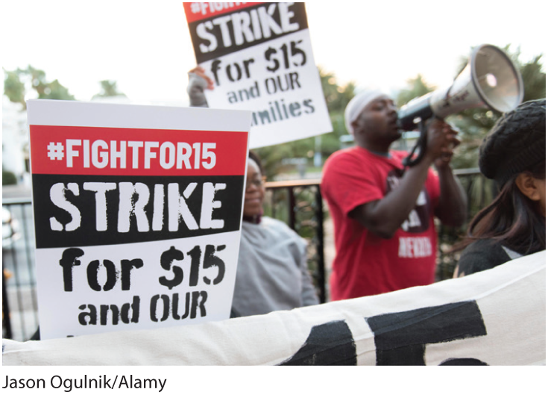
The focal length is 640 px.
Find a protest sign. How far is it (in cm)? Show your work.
Position in the image: (135, 214)
Endpoints: (108, 331), (159, 107)
Apparent span = √((159 - 108)² + (331 - 107)²) = 230 px
Actual span ≈ 49.2 cm
Distance from the camera = focal length × actual span / apparent span = 640 × 49.2 / 230 = 136.9 cm
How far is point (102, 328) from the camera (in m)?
1.400
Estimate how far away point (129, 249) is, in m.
1.386
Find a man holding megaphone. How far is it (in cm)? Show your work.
Position in the image: (402, 181)
Endpoints: (335, 299), (484, 44)
Apparent span = √((484 - 335)² + (299 - 44)²) = 295 px
Actual span ≈ 102.5 cm
Distance from the camera = focal length × actual span / apparent span = 640 × 102.5 / 295 = 222.4 cm
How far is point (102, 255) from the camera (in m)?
1.375
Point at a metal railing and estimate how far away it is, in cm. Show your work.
Position in the image: (278, 206)
Endpoints: (2, 277), (490, 198)
Apparent span = √((490 - 2)² + (277 - 198)²) = 494 px
Actual span ≈ 272.1 cm
Distance from the camera = focal length × actual span / apparent span = 640 × 272.1 / 494 = 352.5 cm
